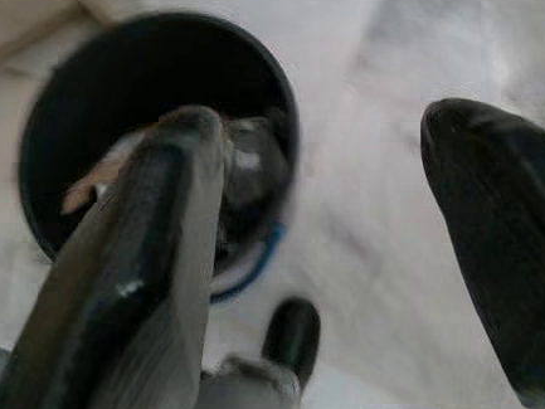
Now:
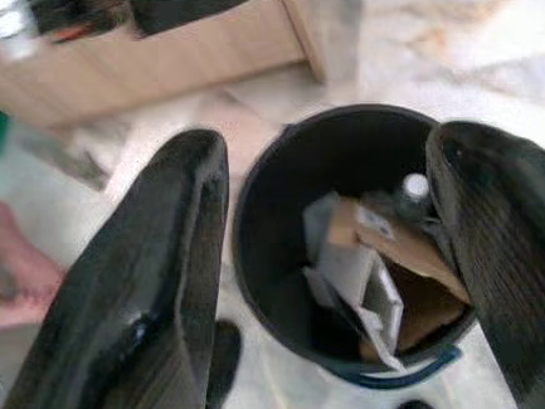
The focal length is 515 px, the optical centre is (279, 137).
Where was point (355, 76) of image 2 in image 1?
[141, 9]
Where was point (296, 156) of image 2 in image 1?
[70, 95]
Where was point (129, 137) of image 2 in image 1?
out of view
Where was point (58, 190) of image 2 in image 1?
out of view
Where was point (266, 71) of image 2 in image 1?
[41, 28]
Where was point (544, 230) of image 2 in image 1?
on the gripper
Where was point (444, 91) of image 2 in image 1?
out of view
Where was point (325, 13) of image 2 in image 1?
out of view
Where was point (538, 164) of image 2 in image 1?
on the gripper
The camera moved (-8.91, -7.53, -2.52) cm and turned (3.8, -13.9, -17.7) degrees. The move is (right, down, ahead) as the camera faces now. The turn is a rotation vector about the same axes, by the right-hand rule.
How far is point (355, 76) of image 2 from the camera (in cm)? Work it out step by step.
Same point in image 1: (141, 9)
Lens distortion: small
Corrected for the turn = (141, 9) rotated by (-3.8, 13.9, 17.7) degrees = (306, 32)
Disparity in x = 306 - 355 = -49 px
Pixels from centre = 306 - 279 = 27 px
Depth = (focal length * move right - pixels from centre * move ahead) / disparity = (515 * (-8.91) - 27 * (-2.52)) / (-49) = (-4588.65 - (-68.04)) / (-49) = -4520.61 / (-49) = 92.3 cm
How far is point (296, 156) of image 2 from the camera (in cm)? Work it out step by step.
Same point in image 1: (70, 95)
Lens distortion: small
Corrected for the turn = (70, 95) rotated by (-3.8, 13.9, 17.7) degrees = (220, 91)
Disparity in x = 220 - 296 = -76 px
Pixels from centre = 220 - 279 = -59 px
Depth = (focal length * move right - pixels from centre * move ahead) / disparity = (515 * (-8.91) - (-59) * (-2.52)) / (-76) = (-4588.65 - 148.68) / (-76) = -4737.33 / (-76) = 62.3 cm
